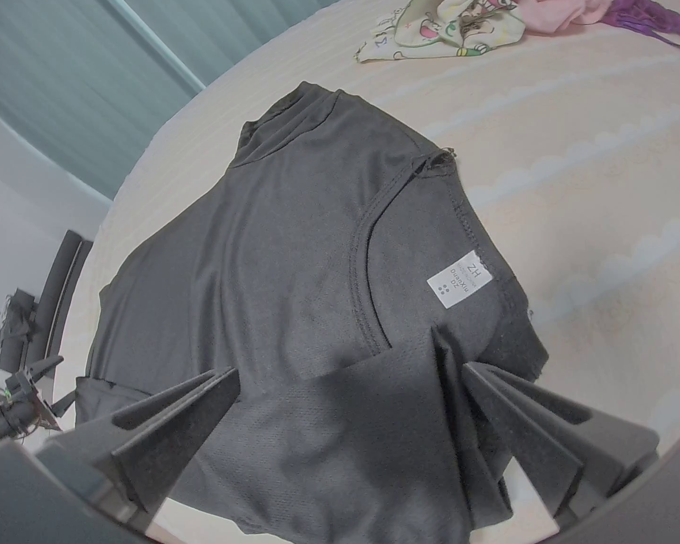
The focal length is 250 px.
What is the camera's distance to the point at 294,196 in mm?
210

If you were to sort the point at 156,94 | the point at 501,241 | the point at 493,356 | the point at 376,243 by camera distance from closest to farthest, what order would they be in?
the point at 493,356 < the point at 501,241 < the point at 376,243 < the point at 156,94

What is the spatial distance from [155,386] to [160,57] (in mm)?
1745

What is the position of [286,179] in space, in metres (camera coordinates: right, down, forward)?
(-0.052, -0.088, 0.224)

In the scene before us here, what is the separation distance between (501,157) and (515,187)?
0.091ft

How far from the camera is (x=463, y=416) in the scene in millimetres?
94

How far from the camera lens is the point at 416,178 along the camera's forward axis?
16.1 cm

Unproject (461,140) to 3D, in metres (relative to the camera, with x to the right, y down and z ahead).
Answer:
(0.092, -0.097, 0.156)

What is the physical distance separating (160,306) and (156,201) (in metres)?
0.325

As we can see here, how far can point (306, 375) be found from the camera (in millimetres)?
145

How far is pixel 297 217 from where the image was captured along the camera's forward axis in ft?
0.652

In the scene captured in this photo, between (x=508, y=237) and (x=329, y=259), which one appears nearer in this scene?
(x=508, y=237)

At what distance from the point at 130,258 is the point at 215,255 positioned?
267 mm

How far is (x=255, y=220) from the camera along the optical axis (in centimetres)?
22.4

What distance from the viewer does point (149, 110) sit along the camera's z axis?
1.180 m

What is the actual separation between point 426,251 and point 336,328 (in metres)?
0.071

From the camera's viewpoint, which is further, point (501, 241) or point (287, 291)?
point (287, 291)

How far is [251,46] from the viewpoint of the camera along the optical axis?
0.984 meters

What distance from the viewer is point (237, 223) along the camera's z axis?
235 mm

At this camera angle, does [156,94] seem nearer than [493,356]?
No

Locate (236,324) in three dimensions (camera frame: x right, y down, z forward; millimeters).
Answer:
(-82, 43, 187)

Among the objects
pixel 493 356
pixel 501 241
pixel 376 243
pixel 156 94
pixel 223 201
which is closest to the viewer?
pixel 493 356

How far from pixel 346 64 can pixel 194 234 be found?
1.076ft
